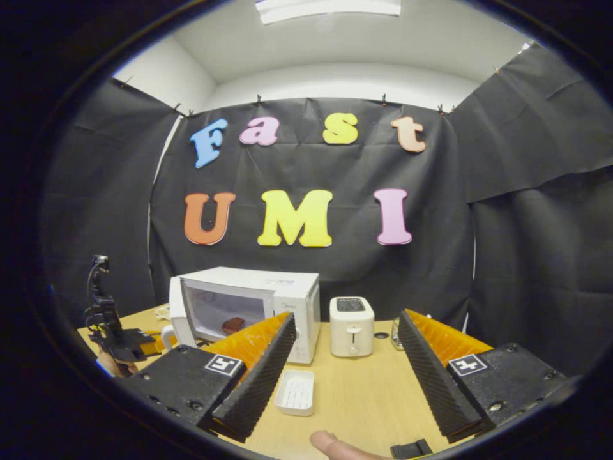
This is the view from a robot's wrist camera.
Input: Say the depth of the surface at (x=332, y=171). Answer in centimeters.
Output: 98.7 cm
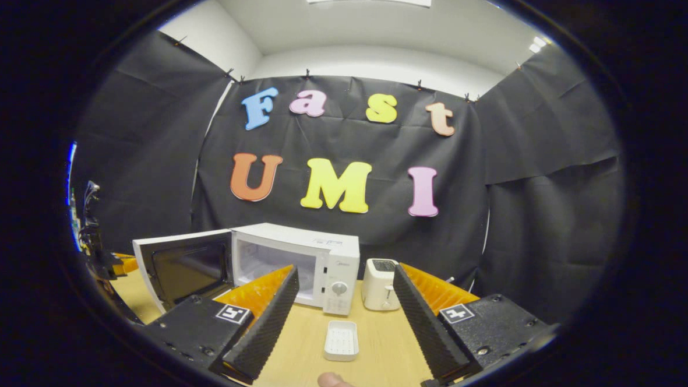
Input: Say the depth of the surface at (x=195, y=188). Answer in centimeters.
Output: 88.7 cm
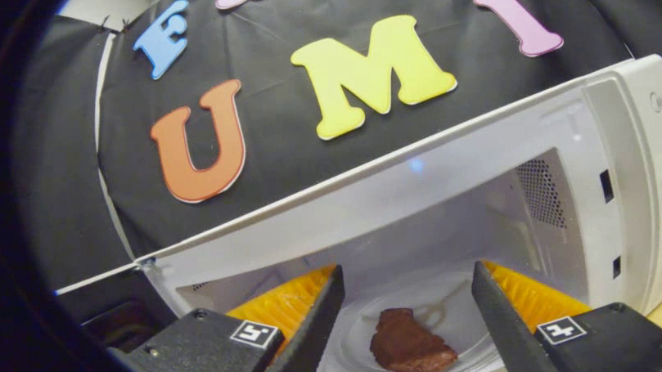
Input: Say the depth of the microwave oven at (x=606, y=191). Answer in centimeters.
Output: 9.2 cm
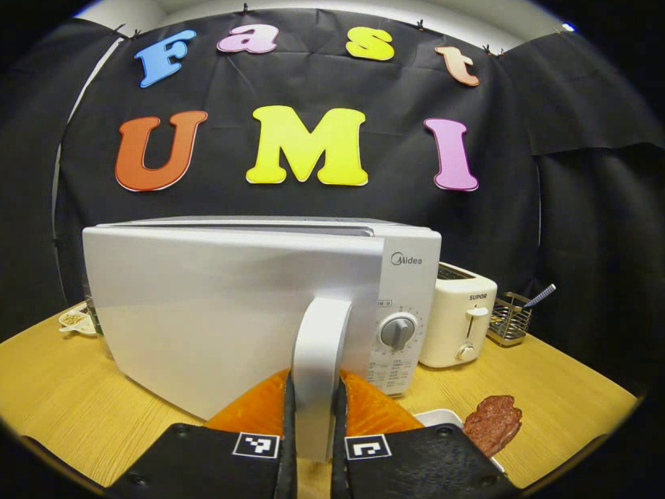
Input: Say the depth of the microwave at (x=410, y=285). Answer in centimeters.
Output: 23.6 cm
